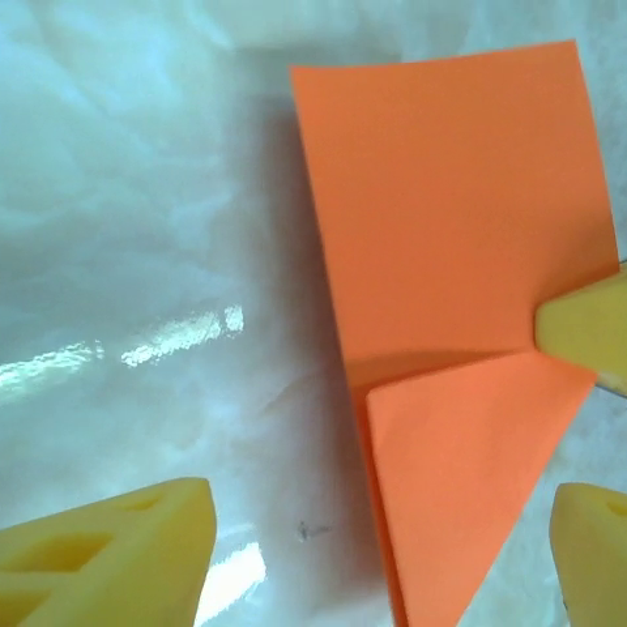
<question>Sideways adjustment for the orange sheet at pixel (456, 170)? A rough figure will do.</question>
<answer>right by 2 cm</answer>
<question>Along the viewing direction, how far away is the orange sheet? A rough figure will do.</question>
<answer>approx. 16 cm</answer>
